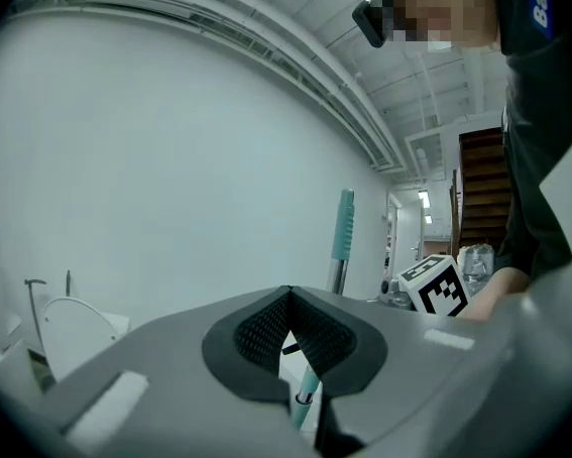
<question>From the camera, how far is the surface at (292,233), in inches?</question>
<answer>Roughly 45.7 inches.</answer>
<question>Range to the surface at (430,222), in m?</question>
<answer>It's about 3.315 meters away.</answer>
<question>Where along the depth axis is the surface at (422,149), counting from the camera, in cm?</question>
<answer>150.0 centimeters from the camera.</answer>
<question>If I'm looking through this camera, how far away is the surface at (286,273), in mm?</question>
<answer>I'd estimate 1130 millimeters.</answer>
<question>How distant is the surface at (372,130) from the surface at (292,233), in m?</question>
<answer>It's about 1.541 meters.</answer>
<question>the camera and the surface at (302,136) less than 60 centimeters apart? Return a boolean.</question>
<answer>False</answer>
